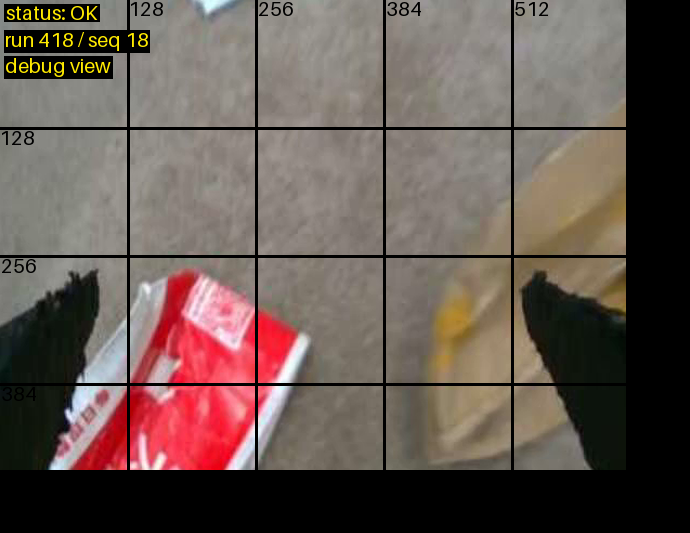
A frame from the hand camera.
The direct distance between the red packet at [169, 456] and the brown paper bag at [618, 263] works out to 8.8 inches.
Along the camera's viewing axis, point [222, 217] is 14.0 inches out.
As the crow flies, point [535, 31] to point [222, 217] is 9.3 inches.
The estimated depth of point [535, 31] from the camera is 15.1 inches.
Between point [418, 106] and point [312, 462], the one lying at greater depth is point [418, 106].
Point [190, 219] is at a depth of 14.2 inches.
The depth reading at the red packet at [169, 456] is 10.2 inches.
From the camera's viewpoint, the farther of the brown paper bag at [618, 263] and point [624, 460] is the brown paper bag at [618, 263].
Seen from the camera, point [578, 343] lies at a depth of 4.3 inches.
